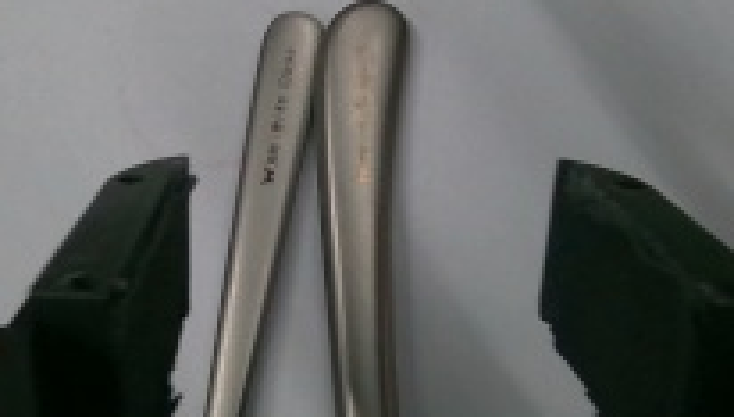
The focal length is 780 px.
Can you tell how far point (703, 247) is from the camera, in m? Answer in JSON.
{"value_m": 0.081}

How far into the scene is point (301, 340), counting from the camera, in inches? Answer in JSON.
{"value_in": 5.9}

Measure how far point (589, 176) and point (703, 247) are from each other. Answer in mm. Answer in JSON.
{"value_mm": 19}

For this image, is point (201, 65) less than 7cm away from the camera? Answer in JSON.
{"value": false}

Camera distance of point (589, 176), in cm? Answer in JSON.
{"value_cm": 9.7}

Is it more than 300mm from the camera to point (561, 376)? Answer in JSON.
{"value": false}

